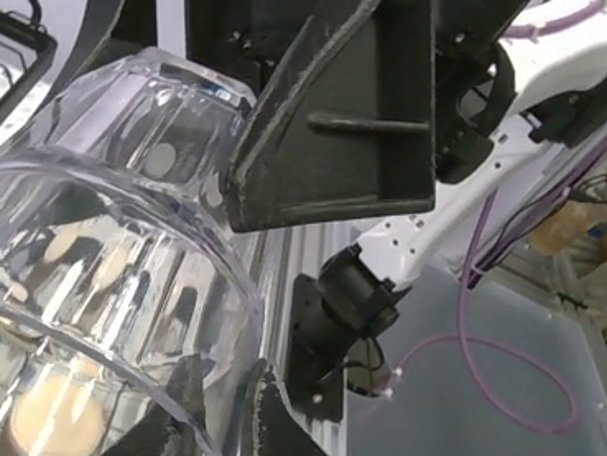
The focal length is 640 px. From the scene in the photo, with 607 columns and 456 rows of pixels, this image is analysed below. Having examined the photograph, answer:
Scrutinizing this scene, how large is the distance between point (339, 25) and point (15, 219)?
93 millimetres

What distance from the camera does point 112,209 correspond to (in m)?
0.113

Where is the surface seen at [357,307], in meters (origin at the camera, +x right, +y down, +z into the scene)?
(0.054, 0.080, 0.645)

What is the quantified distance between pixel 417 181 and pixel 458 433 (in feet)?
2.160

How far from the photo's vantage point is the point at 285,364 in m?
0.687

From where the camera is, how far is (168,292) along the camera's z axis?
11.0 centimetres

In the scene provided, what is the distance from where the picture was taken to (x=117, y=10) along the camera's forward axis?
206 millimetres

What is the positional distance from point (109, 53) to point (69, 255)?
115mm

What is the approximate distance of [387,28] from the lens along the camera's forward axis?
179 mm

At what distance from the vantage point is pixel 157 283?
0.359ft

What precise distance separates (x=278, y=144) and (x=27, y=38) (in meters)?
0.373

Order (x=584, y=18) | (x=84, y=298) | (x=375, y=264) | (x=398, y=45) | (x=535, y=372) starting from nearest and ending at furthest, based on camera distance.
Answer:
(x=84, y=298)
(x=398, y=45)
(x=584, y=18)
(x=375, y=264)
(x=535, y=372)

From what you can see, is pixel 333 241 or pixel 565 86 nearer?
pixel 565 86

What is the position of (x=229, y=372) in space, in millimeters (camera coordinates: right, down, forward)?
(-14, 27, 118)

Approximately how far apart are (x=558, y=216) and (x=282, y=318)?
672mm

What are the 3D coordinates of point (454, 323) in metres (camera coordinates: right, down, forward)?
(0.214, 0.137, 0.921)

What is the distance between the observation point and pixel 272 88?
0.151m

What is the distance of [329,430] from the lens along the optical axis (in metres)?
0.660

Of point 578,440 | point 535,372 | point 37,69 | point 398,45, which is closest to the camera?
point 398,45

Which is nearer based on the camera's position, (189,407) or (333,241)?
(189,407)

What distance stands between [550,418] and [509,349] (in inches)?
4.29

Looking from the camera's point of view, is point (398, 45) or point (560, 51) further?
point (560, 51)

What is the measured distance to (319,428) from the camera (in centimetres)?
65.2
